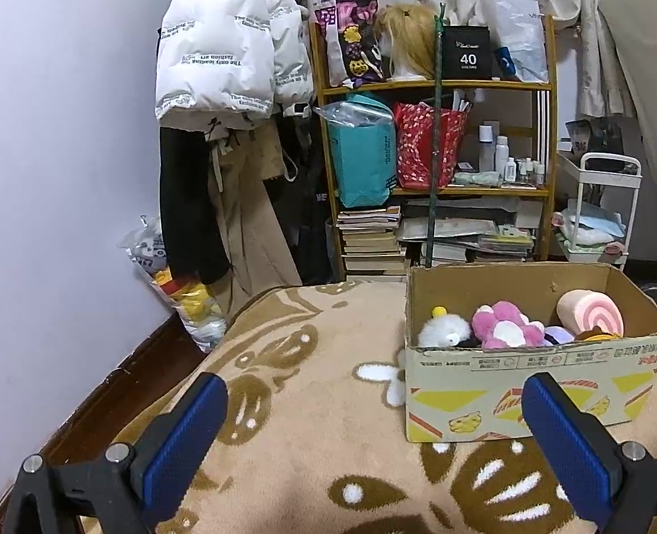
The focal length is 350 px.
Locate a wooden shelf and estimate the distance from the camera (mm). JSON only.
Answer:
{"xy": [476, 192], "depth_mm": 959}

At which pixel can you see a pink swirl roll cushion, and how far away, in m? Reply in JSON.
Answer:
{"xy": [590, 310], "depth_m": 0.280}

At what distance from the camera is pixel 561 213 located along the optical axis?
871 mm

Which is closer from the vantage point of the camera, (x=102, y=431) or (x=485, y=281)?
(x=485, y=281)

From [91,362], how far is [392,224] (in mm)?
1055

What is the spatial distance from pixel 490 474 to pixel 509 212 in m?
0.976

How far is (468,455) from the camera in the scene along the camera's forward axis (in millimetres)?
260

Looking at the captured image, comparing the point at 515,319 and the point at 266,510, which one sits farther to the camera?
the point at 515,319

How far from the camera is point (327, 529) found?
223 millimetres

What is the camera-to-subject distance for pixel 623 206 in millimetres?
886

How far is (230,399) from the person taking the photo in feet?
1.217

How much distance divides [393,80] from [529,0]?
0.501 m

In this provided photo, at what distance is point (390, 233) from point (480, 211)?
0.304m

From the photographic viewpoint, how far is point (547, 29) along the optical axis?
67.9cm

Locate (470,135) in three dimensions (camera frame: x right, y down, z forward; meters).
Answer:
(0.451, -0.436, 1.035)

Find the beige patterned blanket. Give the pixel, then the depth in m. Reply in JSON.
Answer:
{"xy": [322, 451], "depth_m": 0.295}

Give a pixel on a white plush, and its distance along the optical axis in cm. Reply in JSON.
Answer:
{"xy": [440, 331], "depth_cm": 33.6}

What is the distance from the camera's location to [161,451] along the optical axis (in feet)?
0.225

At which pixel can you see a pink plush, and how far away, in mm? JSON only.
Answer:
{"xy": [504, 324], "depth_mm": 306}

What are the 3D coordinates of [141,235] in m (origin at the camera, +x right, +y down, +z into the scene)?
(-0.598, -0.102, 1.015)

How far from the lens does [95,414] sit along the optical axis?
2.893 feet

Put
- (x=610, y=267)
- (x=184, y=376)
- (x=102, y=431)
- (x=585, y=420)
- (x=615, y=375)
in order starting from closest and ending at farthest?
(x=585, y=420), (x=615, y=375), (x=610, y=267), (x=102, y=431), (x=184, y=376)

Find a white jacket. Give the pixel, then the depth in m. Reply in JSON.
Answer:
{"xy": [224, 49], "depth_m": 0.655}
